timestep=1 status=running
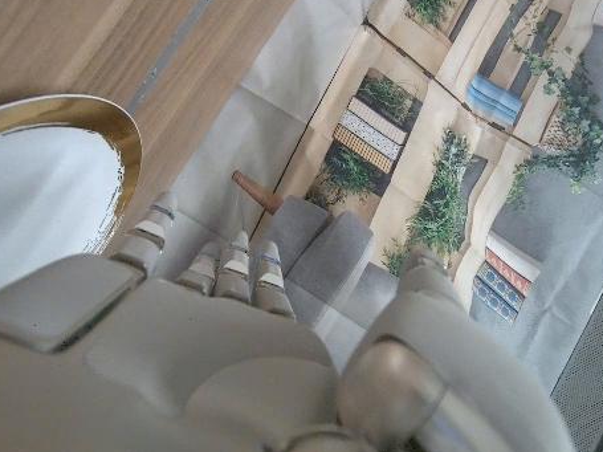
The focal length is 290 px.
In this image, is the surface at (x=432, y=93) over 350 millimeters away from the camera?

yes

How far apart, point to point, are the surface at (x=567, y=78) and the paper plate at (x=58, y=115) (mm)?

935

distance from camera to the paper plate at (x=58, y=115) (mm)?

170

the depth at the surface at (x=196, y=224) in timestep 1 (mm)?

538

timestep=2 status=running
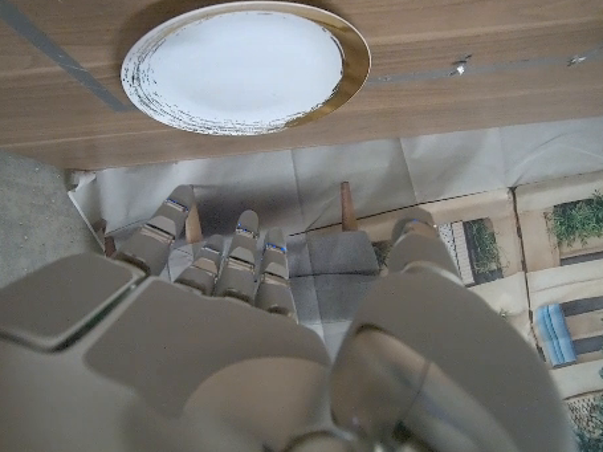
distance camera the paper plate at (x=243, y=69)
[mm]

316

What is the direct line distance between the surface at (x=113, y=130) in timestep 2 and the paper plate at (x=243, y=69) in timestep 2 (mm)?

244

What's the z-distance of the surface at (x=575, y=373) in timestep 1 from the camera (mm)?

1266

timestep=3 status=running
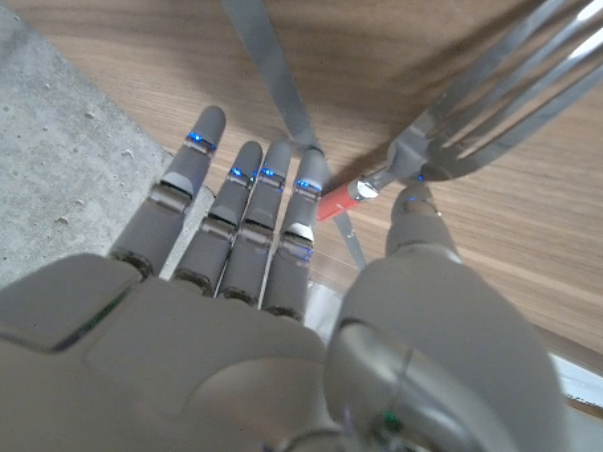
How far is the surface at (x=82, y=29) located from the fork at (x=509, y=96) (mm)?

230

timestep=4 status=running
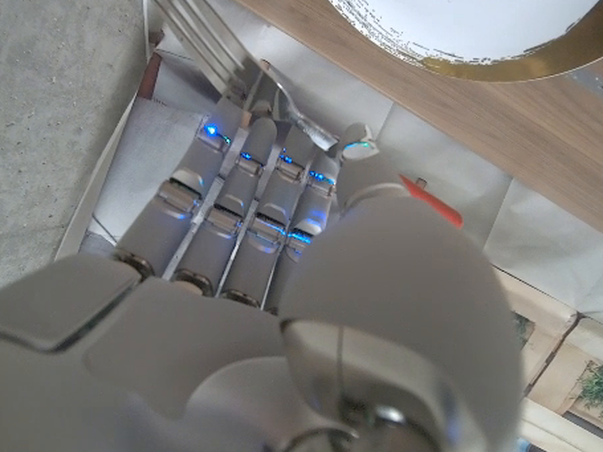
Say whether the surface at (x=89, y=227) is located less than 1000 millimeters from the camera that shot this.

yes

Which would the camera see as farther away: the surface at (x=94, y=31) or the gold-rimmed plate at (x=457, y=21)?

surface at (x=94, y=31)

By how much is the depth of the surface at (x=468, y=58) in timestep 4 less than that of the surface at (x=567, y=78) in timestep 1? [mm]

390

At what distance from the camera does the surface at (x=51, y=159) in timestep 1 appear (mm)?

192

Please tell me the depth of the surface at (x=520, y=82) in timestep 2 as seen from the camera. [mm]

460

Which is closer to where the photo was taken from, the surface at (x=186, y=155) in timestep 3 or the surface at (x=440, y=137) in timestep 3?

surface at (x=440, y=137) in timestep 3

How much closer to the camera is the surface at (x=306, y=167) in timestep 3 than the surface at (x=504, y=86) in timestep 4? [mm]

177

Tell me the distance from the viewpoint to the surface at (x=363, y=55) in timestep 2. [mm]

297

